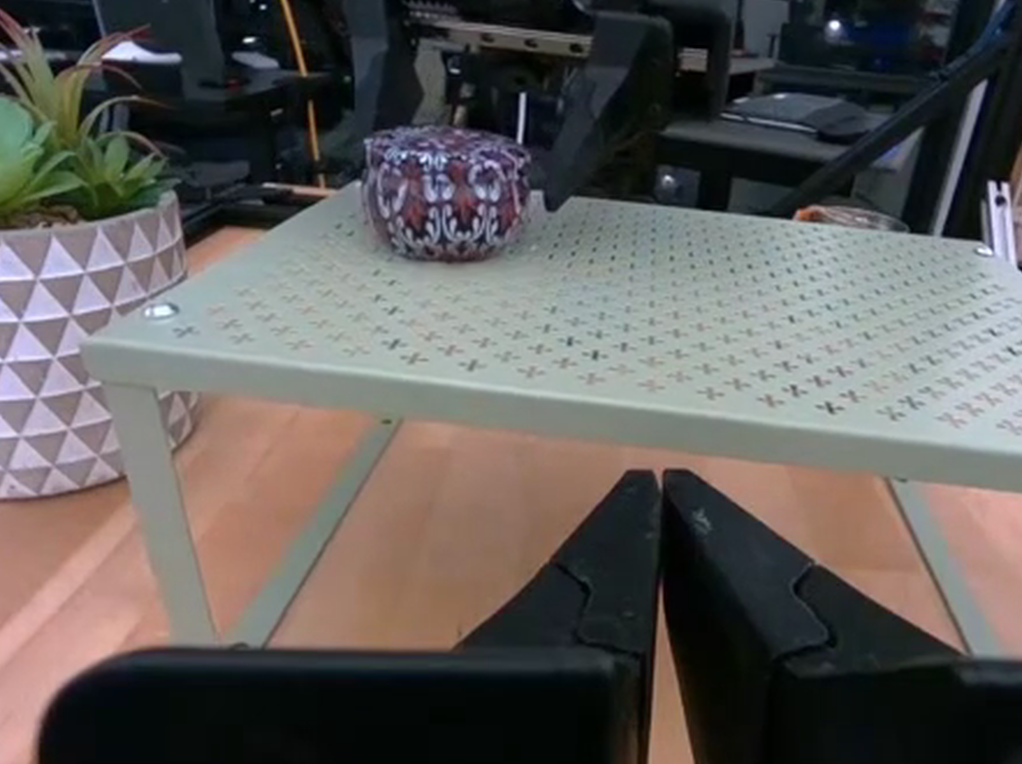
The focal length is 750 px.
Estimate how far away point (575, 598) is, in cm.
6.7
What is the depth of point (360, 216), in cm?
29.9
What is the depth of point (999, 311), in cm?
27.5
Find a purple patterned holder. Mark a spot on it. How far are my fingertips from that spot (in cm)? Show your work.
Where the fingertips would meet: at (652, 501), depth ≈ 11.0 cm
Purple patterned holder: at (446, 191), depth ≈ 24.8 cm
Forward = object depth − fingertip depth = 24.8 − 11.0 = 13.8 cm
Right of the fingertips ≈ -5.5 cm
Down from the fingertips ≈ -7.8 cm
Total distance = √(forward² + right² + down²) = √(13.8² + (-5.5)² + (-7.8)²) = 16.8 cm
